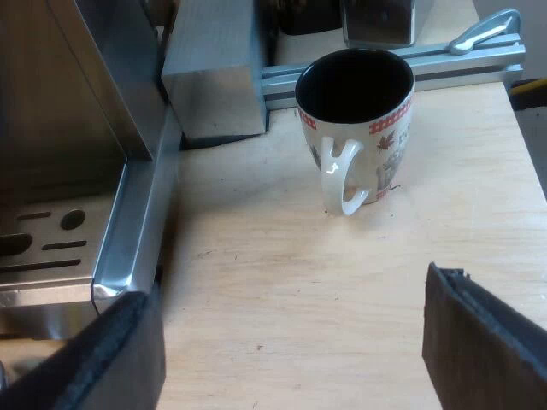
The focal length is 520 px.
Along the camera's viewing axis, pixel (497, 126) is 0.455 meters out.
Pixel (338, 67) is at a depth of 0.395 meters.
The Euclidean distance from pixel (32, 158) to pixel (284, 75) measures 0.236 meters.
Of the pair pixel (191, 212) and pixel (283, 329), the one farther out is pixel (191, 212).
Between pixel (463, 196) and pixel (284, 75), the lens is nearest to pixel (463, 196).
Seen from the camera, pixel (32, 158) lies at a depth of 0.426 meters.
